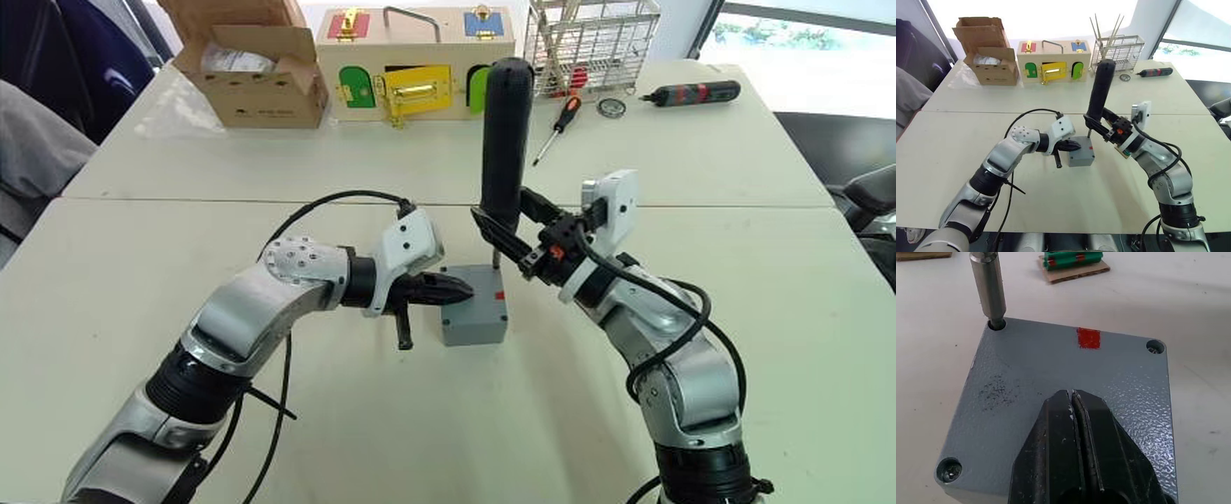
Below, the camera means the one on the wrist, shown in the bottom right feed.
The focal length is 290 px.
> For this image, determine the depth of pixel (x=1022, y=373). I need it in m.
~0.112 m
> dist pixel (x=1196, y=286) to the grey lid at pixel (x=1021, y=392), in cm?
~19.7 cm
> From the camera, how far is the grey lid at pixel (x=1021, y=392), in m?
~0.107 m
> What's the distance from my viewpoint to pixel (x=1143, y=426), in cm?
~10.7 cm
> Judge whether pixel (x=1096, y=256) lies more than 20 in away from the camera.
no
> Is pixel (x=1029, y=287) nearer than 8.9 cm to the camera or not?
no
